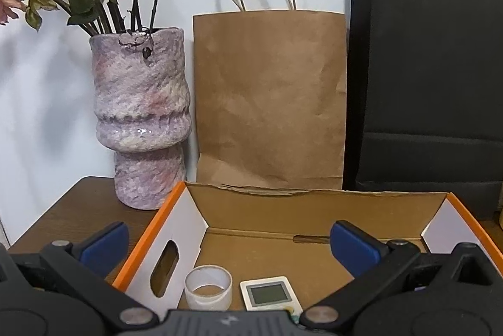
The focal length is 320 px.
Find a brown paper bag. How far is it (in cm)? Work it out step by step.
Position in the image: (268, 72)
Edges: (194, 68), (345, 69)
Apparent span = √((345 - 194)² + (69 - 68)²) = 151 px
True span ≈ 20.3 cm
Depth = focal length · true span / apparent span = 320 · 20.3 / 151 = 43.0 cm
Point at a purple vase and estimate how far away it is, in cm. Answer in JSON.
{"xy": [138, 72], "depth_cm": 34.8}
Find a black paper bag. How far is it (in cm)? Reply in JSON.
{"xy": [435, 52], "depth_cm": 30.9}
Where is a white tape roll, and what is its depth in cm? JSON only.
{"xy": [207, 275], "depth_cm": 28.5}
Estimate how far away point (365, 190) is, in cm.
37.3
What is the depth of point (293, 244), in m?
0.354
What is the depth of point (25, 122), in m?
0.540
